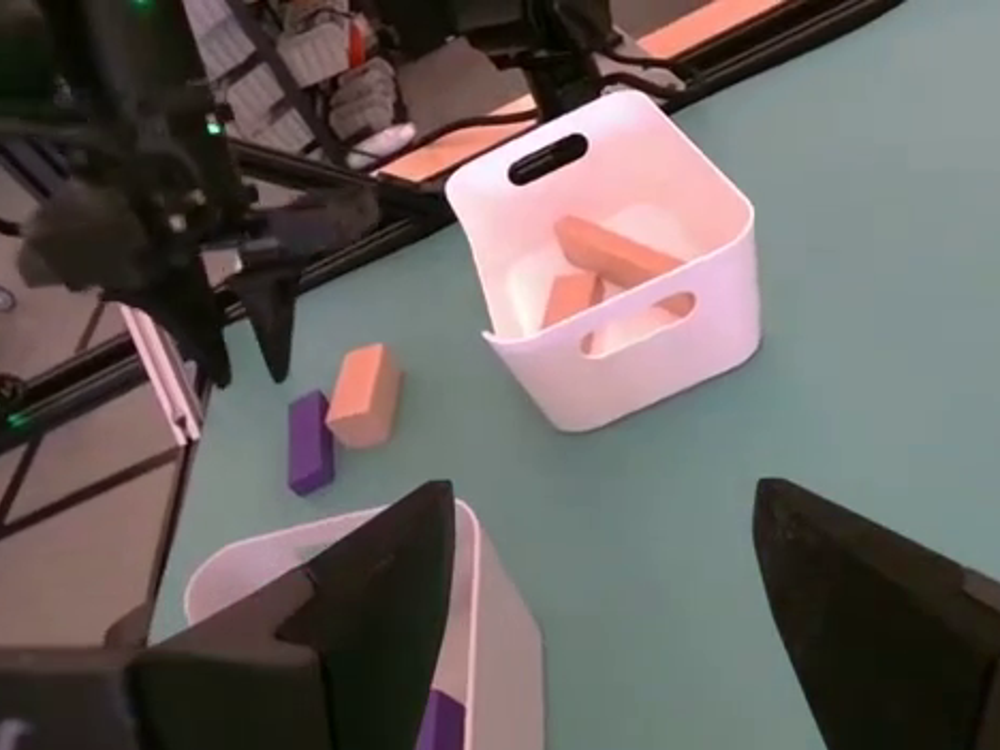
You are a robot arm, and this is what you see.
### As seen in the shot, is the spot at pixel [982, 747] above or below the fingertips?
below

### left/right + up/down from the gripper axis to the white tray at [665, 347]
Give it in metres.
0.050 m right, then 0.042 m down

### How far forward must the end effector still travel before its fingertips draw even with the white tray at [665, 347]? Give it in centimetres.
about 21.9 cm

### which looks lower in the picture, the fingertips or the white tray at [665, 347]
the fingertips

